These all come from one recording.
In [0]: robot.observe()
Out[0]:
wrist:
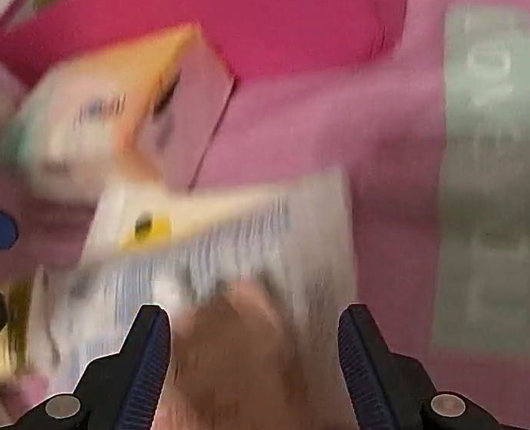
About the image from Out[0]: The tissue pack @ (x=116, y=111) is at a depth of twenty-one centimetres.
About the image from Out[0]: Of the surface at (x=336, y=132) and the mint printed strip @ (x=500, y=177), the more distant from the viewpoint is the surface at (x=336, y=132).
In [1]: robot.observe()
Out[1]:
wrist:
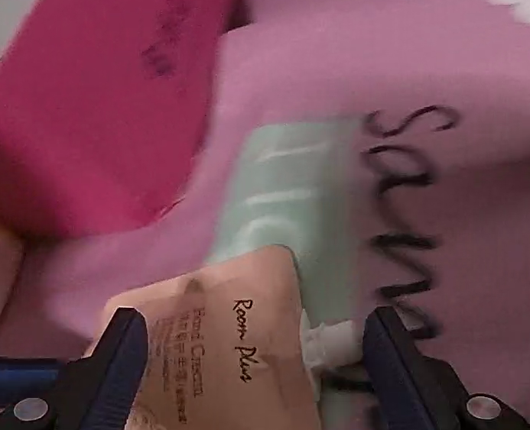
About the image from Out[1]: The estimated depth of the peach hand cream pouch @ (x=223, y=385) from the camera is fourteen centimetres.
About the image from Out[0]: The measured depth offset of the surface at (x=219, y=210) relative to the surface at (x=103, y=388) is eleven centimetres.
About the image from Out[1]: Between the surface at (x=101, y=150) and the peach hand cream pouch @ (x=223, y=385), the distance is nine centimetres.
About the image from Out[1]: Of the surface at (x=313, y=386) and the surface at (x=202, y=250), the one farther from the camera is the surface at (x=202, y=250).
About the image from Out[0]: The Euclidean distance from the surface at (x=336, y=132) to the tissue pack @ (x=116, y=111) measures ten centimetres.
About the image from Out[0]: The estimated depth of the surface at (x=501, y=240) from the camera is fifteen centimetres.
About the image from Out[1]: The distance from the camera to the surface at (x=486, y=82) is sixteen centimetres.
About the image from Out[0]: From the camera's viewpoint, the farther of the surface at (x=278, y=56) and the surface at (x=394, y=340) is the surface at (x=278, y=56).
